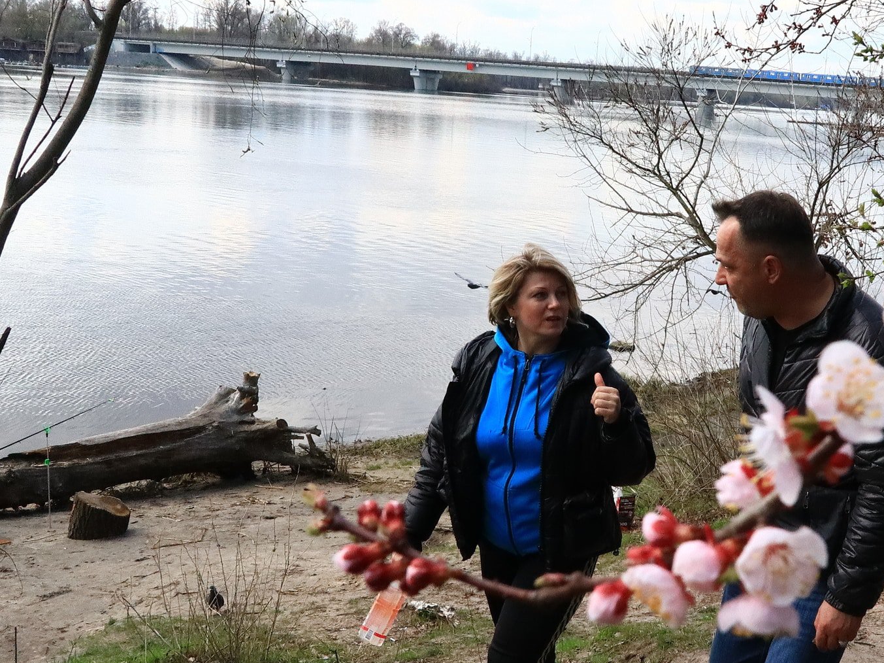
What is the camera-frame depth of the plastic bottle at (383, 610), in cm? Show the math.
Edges: (397, 584), (367, 643)
Physical size across the line of sight ~ 17.4 cm
Apparent size = sqrt((397 - 367)**2 + (643 - 584)**2) = 66 px
Focal length ~ 1220 px
Distance from the camera = focal length * physical size / apparent size = 1220 * 17.4 / 66 = 321.6 cm
